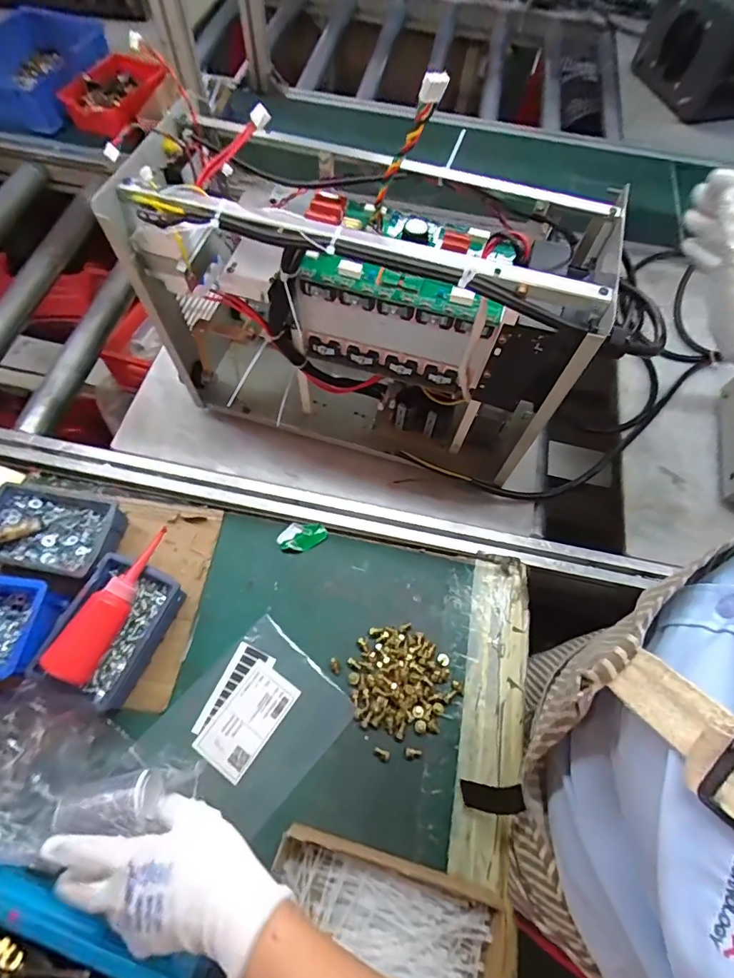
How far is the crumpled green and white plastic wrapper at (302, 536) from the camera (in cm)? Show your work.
Edge pixels: (277, 537), (326, 539)
True size ~ 6.1 cm
Size in pixels = sqrt((326 - 277)**2 + (539 - 537)**2) = 49 px
Focal length ~ 460 px
Distance from the camera = focal length * true size / size in pixels = 460 * 6.1 / 49 = 57.3 cm
